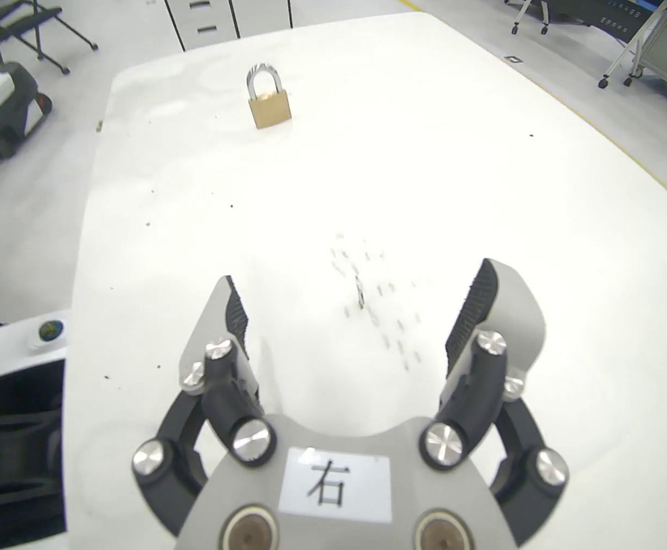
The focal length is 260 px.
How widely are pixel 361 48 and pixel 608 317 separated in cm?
49.3

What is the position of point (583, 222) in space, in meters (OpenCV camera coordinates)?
(0.229, -0.048, 0.221)

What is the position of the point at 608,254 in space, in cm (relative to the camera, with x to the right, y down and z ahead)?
(23.6, -1.7, 20.4)

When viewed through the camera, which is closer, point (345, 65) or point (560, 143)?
point (560, 143)

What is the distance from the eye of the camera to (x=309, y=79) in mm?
363

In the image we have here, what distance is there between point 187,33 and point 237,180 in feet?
6.172

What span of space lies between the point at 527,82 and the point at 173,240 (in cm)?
50.3

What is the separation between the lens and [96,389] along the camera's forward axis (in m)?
0.180

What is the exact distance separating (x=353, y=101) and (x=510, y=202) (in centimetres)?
23.2

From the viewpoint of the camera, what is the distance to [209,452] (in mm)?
156

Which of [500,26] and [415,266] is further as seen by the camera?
[500,26]

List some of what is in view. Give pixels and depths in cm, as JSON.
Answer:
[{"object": "small silver key", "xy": [360, 295], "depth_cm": 19.8}, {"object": "padlock", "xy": [268, 104], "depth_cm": 28.8}]

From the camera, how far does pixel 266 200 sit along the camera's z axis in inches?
10.00

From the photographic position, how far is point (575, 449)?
143mm

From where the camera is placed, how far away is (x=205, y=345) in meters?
0.084

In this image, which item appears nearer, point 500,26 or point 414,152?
point 414,152

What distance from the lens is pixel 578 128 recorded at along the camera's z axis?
0.948 ft

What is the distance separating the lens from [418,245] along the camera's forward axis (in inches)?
8.51
